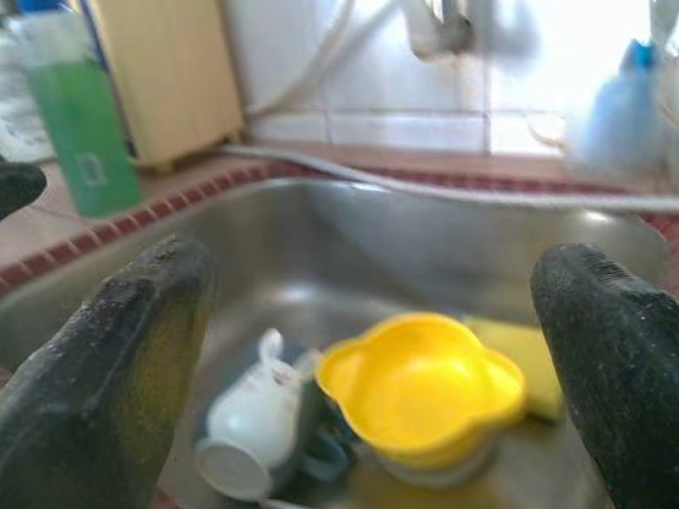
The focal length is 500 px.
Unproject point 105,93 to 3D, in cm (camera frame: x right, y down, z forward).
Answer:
(-20.8, -14.3, 42.9)

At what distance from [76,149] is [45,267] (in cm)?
10.8

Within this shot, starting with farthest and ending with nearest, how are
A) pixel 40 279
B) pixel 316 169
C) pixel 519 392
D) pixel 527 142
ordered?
pixel 316 169 → pixel 527 142 → pixel 40 279 → pixel 519 392

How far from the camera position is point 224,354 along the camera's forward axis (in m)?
0.499

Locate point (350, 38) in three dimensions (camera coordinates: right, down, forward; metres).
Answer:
(0.012, -0.226, 0.506)

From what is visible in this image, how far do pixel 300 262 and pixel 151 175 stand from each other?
0.621ft

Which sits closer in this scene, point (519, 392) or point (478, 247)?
point (519, 392)

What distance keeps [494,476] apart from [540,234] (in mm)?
177

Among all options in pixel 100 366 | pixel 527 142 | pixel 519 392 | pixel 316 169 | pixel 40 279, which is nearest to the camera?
pixel 100 366

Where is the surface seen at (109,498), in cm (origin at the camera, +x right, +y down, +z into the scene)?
(-2.9, 3.1, 6.2)

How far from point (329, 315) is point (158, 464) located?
1.492 ft

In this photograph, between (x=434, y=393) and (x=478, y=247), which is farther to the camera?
(x=478, y=247)

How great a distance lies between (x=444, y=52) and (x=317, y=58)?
0.180 m

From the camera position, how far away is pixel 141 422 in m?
0.067

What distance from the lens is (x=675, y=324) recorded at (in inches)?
2.65

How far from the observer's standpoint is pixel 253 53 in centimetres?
59.0

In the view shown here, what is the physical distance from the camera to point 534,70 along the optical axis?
0.418 meters

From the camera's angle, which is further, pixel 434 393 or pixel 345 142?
pixel 345 142

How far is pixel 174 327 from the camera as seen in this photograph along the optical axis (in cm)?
7.7

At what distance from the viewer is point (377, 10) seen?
1.559ft

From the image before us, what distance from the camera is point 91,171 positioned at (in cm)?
43.2

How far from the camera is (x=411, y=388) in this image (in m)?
0.363
